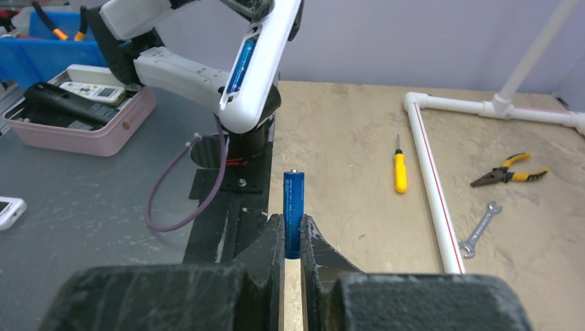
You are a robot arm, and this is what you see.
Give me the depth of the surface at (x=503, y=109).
~65.0 cm
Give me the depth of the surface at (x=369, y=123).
~63.6 cm
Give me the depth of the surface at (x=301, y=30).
~68.4 cm
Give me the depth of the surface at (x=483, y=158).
~57.7 cm
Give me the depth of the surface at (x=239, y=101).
~20.3 cm
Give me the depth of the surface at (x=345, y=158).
~55.6 cm
